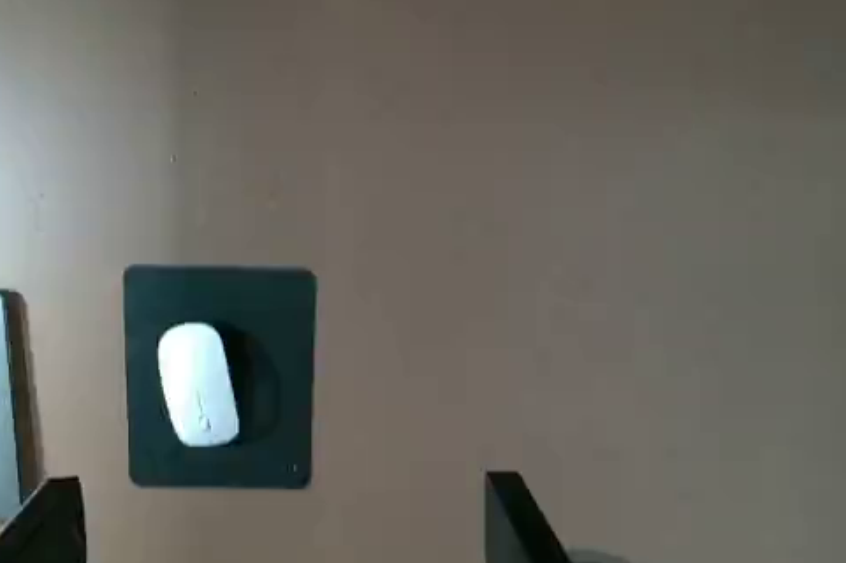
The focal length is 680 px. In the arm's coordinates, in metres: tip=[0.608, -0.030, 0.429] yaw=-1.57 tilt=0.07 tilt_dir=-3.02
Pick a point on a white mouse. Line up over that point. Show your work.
White mouse: at (197, 393)
Where the gripper would land: (315, 212)
Gap right in the image ≈ -0.099 m
Gap up in the image ≈ -0.147 m
Image right, in the arm's axes = (cos(yaw), sin(yaw)) = (cos(-1.57), sin(-1.57)) = (0.001, -1.000)
Image up, in the arm's axes = (-sin(yaw), cos(yaw)) = (1.000, 0.001)
Move = gap right * image right + gap up * image up = -0.099 * (0.001, -1.000) + (-0.147) * (1.000, 0.001) = (-0.147, 0.099) m
New position = tip + move = (0.608, -0.030) + (-0.147, 0.099) = (0.461, 0.069) m
Length of the move = sqrt((-0.147)^2 + 0.099^2) = 0.177 m
Lined up before the move (within 0.02 m)? 0.177 >= 0.02, so no
